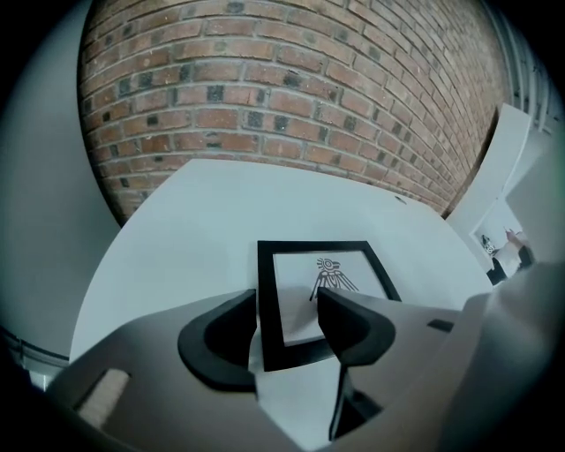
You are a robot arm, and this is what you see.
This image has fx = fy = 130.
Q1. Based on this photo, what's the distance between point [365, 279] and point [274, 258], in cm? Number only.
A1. 10.6

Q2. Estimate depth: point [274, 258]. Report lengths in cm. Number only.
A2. 13.1

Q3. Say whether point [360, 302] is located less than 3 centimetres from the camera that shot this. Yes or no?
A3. no

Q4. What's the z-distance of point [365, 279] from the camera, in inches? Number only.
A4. 5.2

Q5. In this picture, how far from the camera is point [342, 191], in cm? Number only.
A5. 33.4

